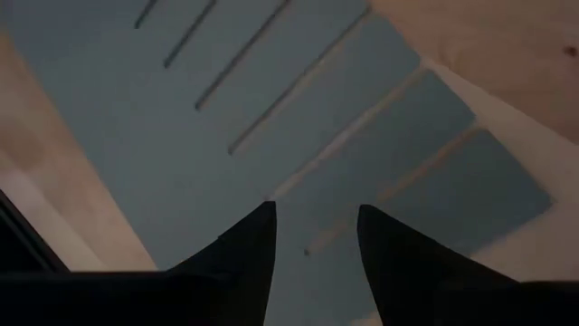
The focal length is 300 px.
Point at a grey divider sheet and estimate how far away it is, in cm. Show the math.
Position in the image: (477, 197)
Opposite edges: (438, 166), (492, 239)
Apparent size = √((492 − 438)² + (239 − 166)²) = 91 px
Actual size ≈ 3.5 cm
Distance from the camera = focal length × actual size ÷ apparent size = 300 × 3.5 ÷ 91 = 11.5 cm
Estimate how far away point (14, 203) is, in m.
0.227
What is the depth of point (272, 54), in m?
0.140
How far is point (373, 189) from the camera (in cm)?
13.0
